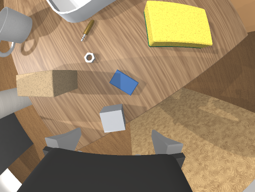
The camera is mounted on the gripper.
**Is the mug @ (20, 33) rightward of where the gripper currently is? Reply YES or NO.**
NO.

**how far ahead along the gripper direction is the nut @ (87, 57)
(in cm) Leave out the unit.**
9.0

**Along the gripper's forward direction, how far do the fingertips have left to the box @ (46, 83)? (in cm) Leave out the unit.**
1.7

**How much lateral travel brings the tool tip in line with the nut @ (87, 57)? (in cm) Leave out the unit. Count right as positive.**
-5.5

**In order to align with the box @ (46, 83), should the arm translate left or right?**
left

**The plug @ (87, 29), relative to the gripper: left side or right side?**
left

